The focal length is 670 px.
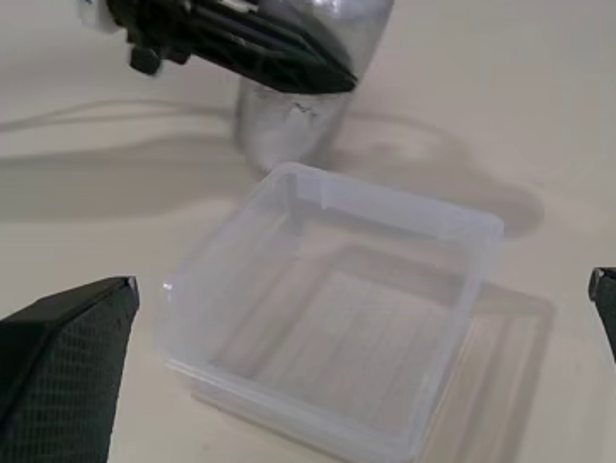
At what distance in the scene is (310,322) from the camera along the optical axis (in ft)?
0.990

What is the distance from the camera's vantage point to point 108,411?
0.302 feet

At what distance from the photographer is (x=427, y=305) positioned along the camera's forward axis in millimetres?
311

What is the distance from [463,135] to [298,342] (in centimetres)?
20.7

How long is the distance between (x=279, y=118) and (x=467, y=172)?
12.5 centimetres

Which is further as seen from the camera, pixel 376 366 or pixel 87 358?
pixel 376 366

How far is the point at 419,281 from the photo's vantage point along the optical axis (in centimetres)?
32.3

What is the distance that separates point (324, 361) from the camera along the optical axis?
0.284m

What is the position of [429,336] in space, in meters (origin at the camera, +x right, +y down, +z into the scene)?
(0.053, 0.046, 0.295)

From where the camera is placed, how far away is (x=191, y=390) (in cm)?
27.0

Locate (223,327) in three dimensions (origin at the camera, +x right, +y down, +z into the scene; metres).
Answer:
(-0.037, 0.043, 0.299)

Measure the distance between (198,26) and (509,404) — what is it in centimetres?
20.0

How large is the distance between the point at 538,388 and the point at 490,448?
1.52 inches

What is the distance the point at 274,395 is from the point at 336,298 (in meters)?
0.067

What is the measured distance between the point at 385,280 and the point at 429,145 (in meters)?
0.130

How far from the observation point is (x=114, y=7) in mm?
283

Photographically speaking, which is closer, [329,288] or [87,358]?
[87,358]

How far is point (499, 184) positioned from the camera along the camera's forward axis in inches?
15.27

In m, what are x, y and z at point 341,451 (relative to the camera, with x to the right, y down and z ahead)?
(0.012, 0.082, 0.248)

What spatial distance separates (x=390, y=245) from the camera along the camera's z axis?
34.2 cm
